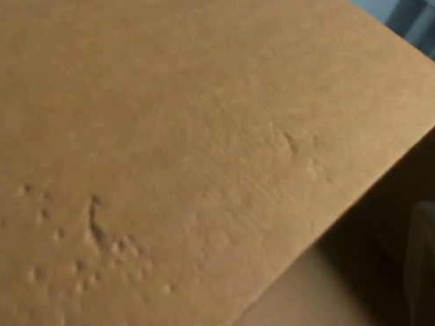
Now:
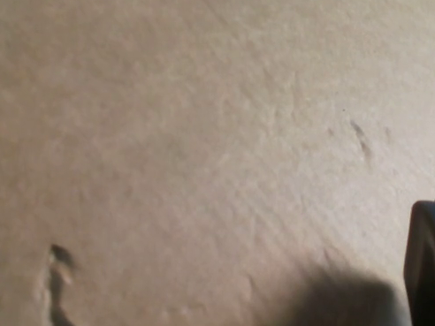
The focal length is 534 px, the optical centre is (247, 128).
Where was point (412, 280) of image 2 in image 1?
on the gripper
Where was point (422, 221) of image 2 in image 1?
on the gripper
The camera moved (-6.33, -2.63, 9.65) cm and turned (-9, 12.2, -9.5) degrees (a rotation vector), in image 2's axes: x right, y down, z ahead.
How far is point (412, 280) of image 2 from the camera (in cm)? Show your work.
In image 1: it moves with the camera, so can't triangulate
Estimated depth ≈ 11.3 cm
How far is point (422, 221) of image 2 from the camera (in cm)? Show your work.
In image 1: it moves with the camera, so can't triangulate
Estimated depth ≈ 10.9 cm
